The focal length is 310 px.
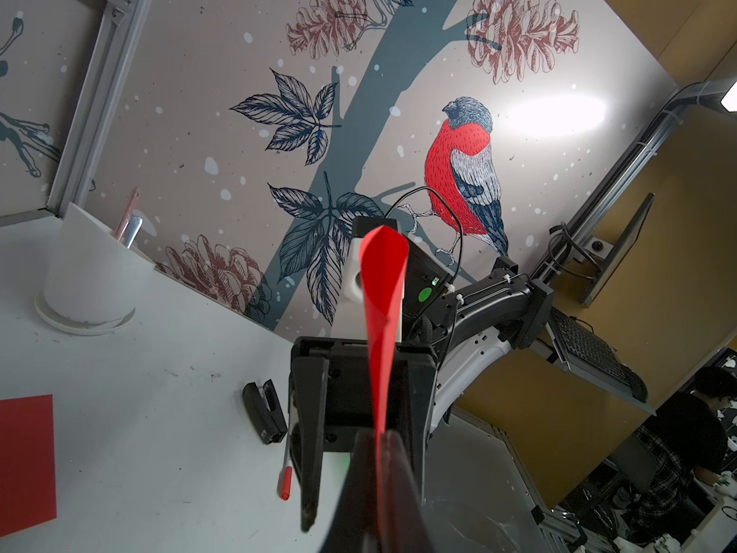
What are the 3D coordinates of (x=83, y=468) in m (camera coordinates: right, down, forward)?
(-0.317, 0.201, 0.366)

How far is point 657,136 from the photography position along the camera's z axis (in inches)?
25.68

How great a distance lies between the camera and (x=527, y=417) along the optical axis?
0.999m

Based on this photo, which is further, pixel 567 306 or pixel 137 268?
pixel 567 306

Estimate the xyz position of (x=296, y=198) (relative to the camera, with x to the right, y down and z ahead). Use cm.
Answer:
(-16.4, -17.0, 72.4)

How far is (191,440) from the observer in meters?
0.453

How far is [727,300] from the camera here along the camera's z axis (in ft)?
2.810

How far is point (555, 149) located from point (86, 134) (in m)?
1.013

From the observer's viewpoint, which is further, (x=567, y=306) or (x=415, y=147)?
(x=567, y=306)

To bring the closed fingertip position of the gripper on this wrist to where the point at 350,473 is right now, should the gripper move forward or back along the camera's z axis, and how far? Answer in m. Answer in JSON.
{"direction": "back", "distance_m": 0.018}

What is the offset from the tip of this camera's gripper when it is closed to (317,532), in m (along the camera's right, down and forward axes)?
(-0.075, 0.287, 0.349)

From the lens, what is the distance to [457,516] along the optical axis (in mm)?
606

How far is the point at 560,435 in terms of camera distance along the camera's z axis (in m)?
1.027

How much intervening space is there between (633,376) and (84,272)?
1.213 meters

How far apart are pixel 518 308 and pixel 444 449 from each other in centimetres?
46.9

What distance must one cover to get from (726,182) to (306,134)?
1.060m

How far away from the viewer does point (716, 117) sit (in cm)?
70.0

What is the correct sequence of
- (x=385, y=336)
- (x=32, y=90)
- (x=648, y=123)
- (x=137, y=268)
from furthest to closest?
(x=648, y=123) > (x=32, y=90) > (x=137, y=268) > (x=385, y=336)

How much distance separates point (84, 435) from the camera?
15.41 inches

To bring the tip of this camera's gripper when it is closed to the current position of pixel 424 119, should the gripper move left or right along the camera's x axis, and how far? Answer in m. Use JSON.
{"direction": "right", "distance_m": 0.119}

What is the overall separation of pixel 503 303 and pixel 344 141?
473 mm

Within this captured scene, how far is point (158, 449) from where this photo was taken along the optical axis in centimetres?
42.2

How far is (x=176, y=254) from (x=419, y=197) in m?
0.594

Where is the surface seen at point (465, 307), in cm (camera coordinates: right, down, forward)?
(12.6, 3.6, 39.4)

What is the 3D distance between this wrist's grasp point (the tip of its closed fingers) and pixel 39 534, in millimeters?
419

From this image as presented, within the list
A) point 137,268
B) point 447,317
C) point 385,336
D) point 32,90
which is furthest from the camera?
point 32,90
